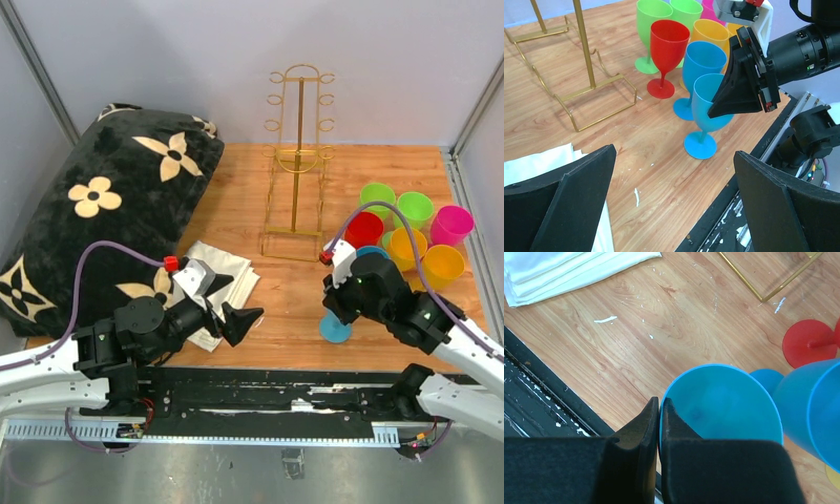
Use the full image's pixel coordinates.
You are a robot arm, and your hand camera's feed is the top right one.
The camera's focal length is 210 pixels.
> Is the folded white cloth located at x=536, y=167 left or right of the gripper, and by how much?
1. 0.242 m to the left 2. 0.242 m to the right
1
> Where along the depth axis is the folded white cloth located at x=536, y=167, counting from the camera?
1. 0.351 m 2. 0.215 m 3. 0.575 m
1
